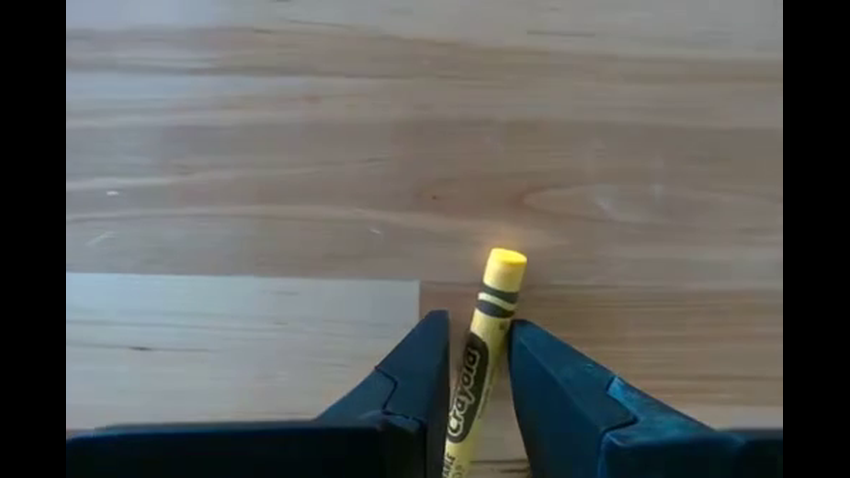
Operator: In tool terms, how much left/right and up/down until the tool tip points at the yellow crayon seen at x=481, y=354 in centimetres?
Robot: 0.2 cm to the left / 0.4 cm down
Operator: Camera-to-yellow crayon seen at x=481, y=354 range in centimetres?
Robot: 10.8 cm
